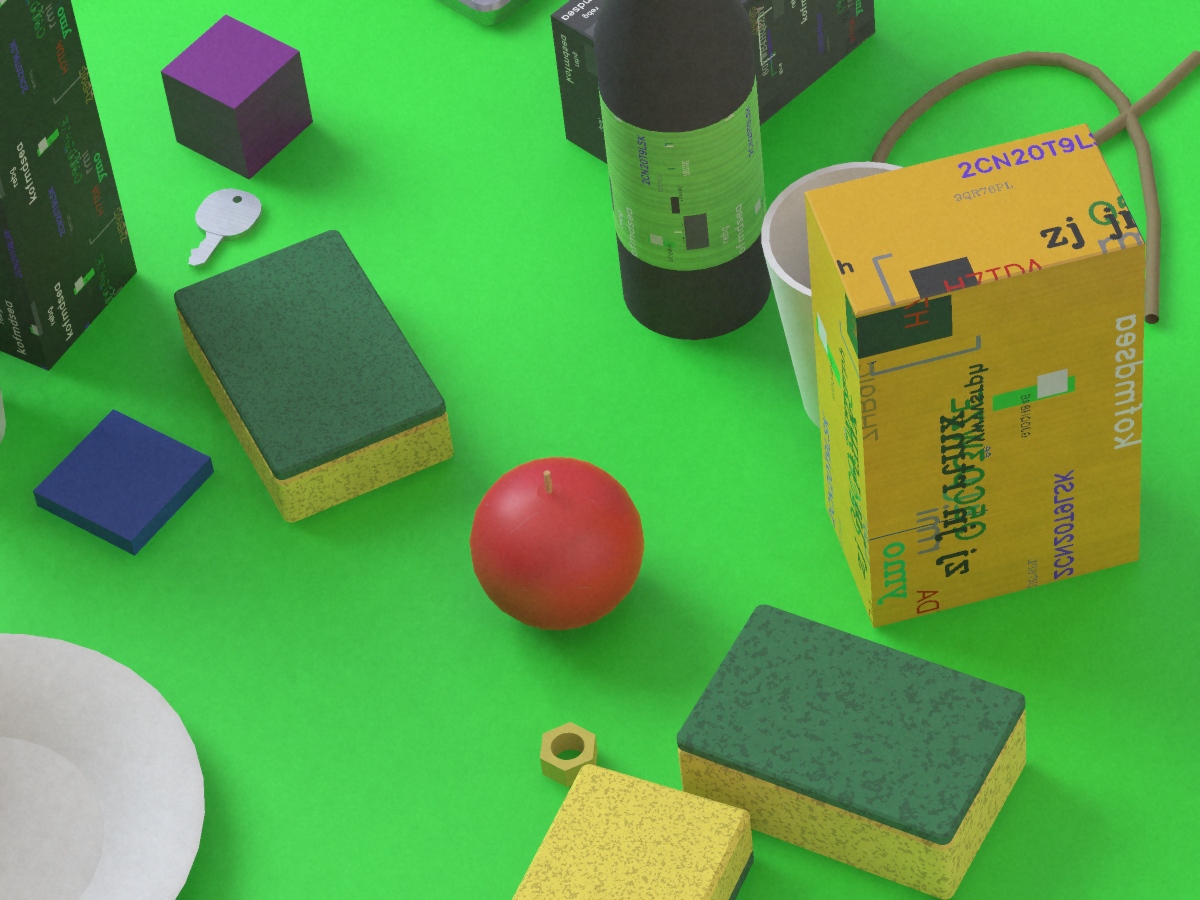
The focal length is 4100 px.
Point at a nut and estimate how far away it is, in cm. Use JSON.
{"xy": [564, 742], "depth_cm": 149.4}
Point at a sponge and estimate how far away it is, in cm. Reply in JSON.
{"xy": [855, 749], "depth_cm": 143.7}
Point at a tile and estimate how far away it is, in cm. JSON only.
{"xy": [123, 482], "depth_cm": 159.1}
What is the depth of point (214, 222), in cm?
168.9
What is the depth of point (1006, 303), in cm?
141.0
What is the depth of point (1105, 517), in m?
1.51
